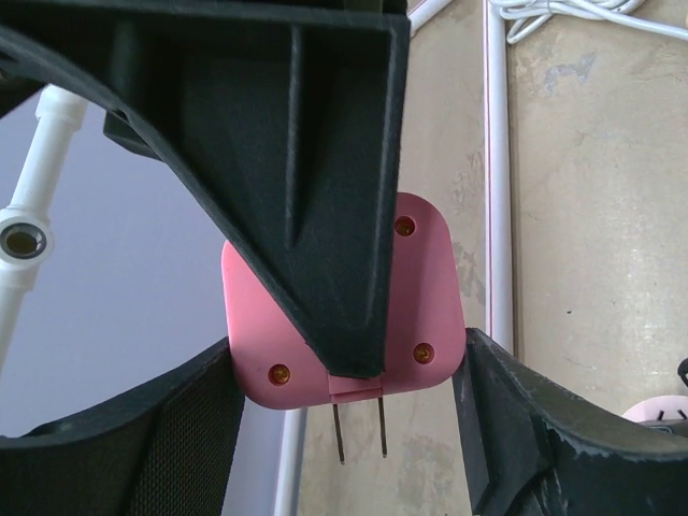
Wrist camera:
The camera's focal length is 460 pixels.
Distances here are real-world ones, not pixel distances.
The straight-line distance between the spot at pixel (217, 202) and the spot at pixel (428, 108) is 57.4 cm.
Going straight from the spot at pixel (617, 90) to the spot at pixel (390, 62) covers 39.9 cm.
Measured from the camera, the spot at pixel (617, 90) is 39.4 cm away.
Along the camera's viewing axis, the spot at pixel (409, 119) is 65.5 cm out.
